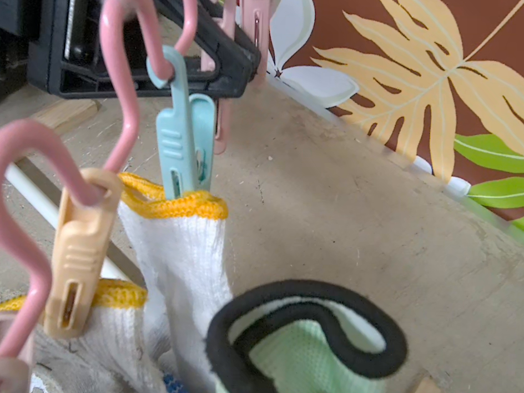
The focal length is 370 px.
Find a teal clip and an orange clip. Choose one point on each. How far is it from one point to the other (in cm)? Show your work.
Teal clip: at (189, 121), depth ≈ 15.2 cm
Orange clip: at (77, 294), depth ≈ 13.4 cm
Offset in the image plane ≈ 7.3 cm
Depth offset = 15.2 - 13.4 = 1.8 cm
Distance = √(offset in the image plane² + depth offset²) = √(7.3² + 1.8²) = 7.5 cm
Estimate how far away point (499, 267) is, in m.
0.365
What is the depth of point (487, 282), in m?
0.355
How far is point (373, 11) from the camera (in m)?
0.386
